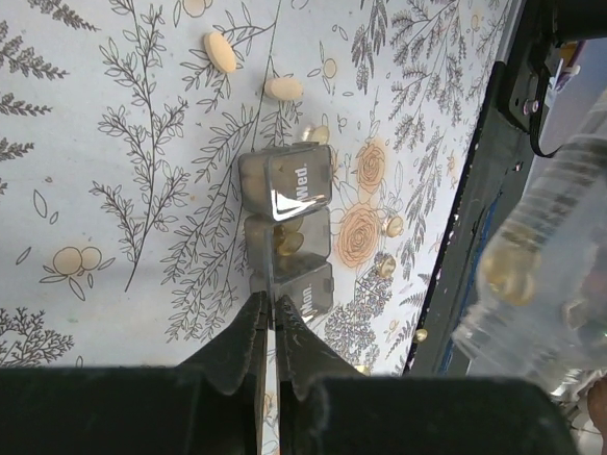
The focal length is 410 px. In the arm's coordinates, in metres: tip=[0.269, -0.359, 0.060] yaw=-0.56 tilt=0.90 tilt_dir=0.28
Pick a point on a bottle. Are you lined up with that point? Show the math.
Bottle: pixel (534, 328)
Where the gripper would land if it went straight down: (205, 274)
Gap right in the picture ≈ 0.038 m
Gap up in the picture ≈ 0.006 m (as if seen from straight overhead; perspective puts the point's pixel below the landing spot)
Picture right, in the arm's axes = (cos(yaw), sin(yaw)) = (cos(-0.56), sin(-0.56)) = (0.847, -0.531)
Picture up, in the arm's axes = (-sin(yaw), cos(yaw)) = (0.531, 0.847)
Move = gap right * picture right + gap up * picture up = 0.038 * (0.847, -0.531) + 0.006 * (0.531, 0.847) = (0.035, -0.015) m
New position = tip + move = (0.269, -0.359) + (0.035, -0.015) = (0.304, -0.374) m
Distance to move = sqrt(0.035^2 + (-0.015)^2) = 0.038 m
Lined up (within 0.02 m)? 0.038 >= 0.02, so no
